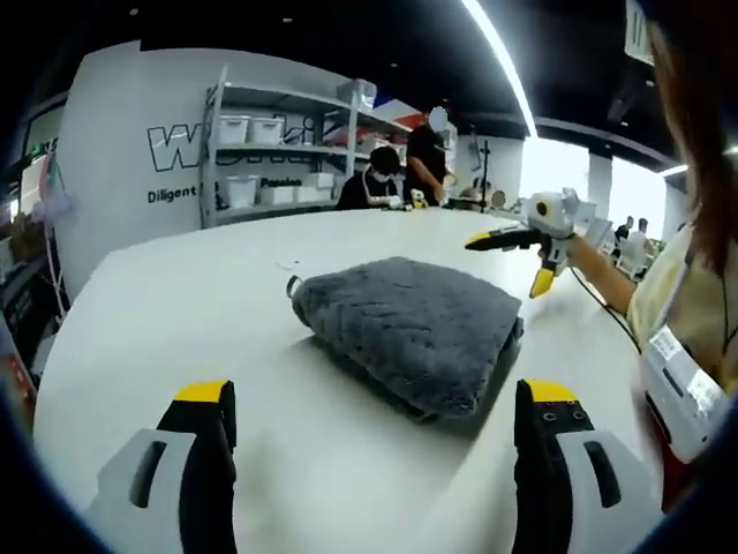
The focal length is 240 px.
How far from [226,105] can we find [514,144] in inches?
246.42

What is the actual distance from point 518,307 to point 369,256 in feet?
1.092

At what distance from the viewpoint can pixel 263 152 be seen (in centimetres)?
231.1

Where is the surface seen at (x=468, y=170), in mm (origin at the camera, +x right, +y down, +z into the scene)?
(2371, -2674, 5362)

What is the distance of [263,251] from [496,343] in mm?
503

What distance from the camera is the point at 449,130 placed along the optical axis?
15.390ft

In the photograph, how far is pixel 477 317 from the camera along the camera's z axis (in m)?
0.176

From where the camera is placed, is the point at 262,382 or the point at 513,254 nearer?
the point at 262,382

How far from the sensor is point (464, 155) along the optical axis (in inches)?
211.06

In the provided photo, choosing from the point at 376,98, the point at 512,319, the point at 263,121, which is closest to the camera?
the point at 512,319

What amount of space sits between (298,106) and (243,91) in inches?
32.74

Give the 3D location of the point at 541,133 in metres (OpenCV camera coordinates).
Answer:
(4.139, -3.556, 4.177)

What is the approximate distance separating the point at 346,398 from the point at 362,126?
3877 millimetres

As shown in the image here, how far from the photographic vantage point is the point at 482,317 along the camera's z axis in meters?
0.177

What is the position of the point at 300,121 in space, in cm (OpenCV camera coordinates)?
(-92.4, -196.2, 253.5)

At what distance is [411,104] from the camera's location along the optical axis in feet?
13.158

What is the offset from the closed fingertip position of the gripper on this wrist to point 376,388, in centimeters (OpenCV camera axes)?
(0.5, 3.6, 5.4)

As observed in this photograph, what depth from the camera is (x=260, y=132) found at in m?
1.691

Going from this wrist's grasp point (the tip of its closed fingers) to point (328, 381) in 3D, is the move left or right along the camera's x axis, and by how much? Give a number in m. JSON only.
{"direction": "left", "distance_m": 0.034}

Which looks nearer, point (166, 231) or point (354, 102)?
point (166, 231)

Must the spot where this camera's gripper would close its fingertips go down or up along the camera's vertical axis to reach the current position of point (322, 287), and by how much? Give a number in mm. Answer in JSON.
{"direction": "up", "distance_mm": 42}

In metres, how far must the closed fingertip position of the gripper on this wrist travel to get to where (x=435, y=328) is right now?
0.060

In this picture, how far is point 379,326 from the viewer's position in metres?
0.159

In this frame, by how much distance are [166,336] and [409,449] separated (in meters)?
0.268

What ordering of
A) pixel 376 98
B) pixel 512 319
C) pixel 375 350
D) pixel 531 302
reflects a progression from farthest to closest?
pixel 376 98 > pixel 531 302 > pixel 512 319 > pixel 375 350

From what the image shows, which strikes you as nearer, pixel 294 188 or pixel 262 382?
pixel 262 382

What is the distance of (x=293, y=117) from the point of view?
7.981 feet
